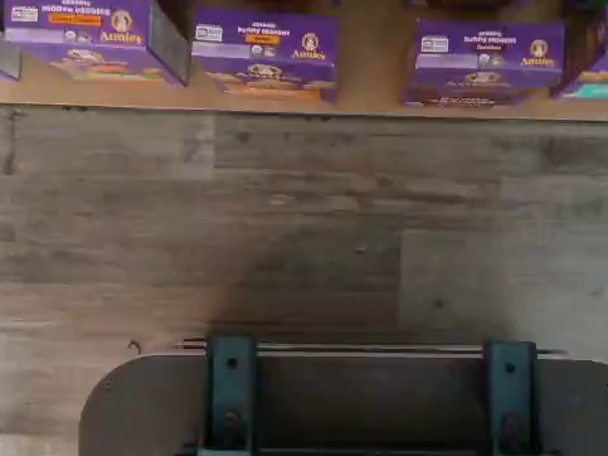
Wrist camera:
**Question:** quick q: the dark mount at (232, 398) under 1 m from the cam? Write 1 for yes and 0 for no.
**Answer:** 1

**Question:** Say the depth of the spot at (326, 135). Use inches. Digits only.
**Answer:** 39.7

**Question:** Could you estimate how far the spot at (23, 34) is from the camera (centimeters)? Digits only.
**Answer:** 74.6

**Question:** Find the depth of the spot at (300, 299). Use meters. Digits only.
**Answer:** 1.006

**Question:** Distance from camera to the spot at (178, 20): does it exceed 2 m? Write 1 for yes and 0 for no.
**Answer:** 0

